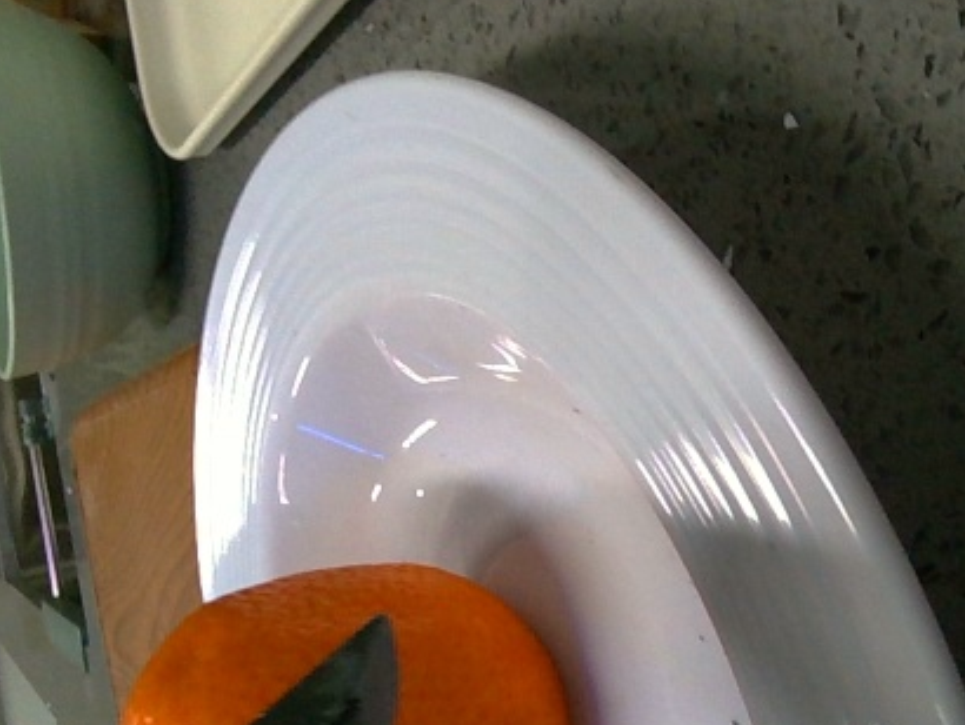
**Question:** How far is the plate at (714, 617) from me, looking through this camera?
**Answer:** 9.1 cm

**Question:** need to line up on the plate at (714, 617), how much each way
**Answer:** Right 0.1 cm, up 0.8 cm

